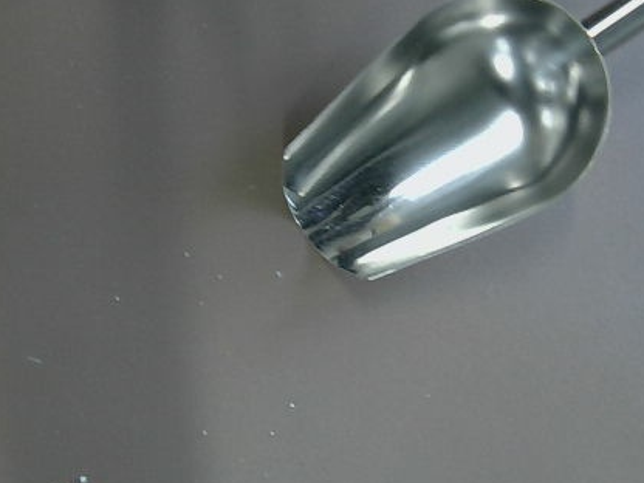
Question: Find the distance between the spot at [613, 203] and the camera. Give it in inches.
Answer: 13

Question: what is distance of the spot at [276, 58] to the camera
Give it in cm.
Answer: 33

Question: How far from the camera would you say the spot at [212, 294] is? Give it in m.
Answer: 0.34

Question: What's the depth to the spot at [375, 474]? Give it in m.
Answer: 0.34

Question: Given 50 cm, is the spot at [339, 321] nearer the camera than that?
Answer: yes

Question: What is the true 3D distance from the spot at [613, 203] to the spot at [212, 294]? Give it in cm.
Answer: 20

